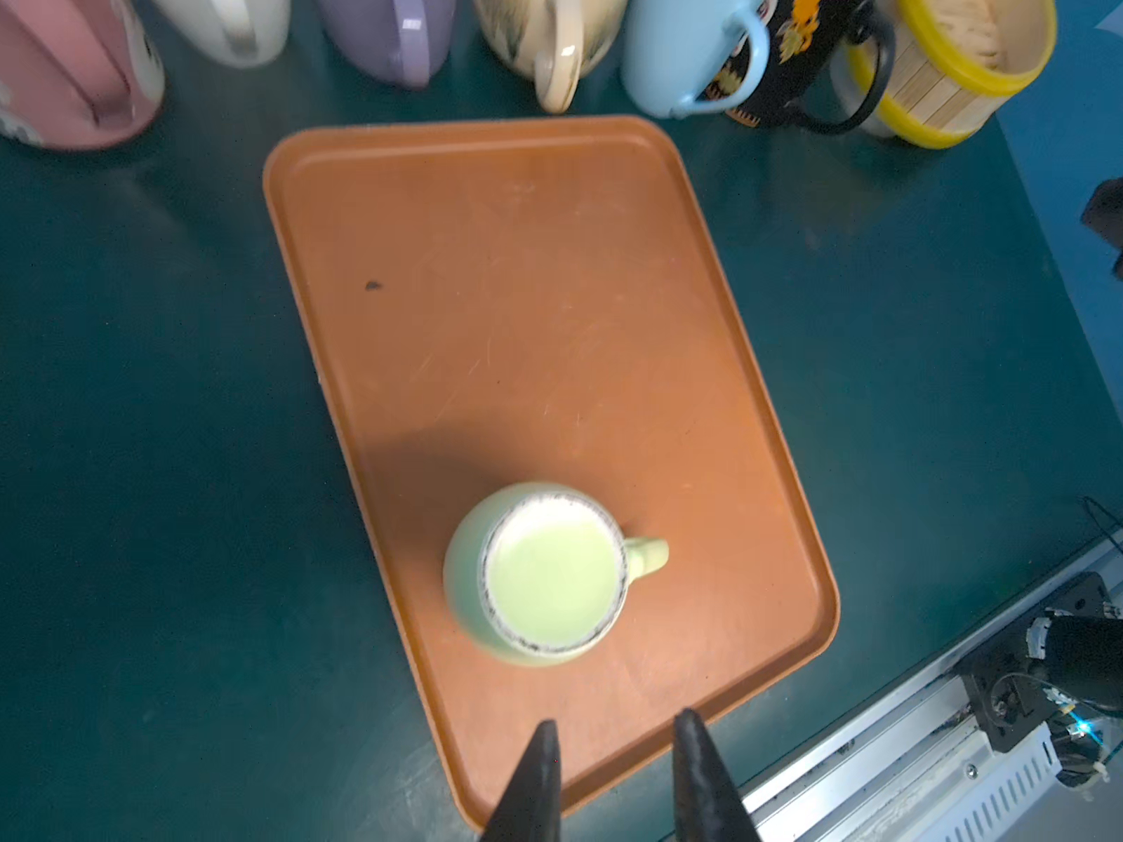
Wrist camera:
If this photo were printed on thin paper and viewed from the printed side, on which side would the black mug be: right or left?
right
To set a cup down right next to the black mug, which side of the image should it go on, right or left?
right
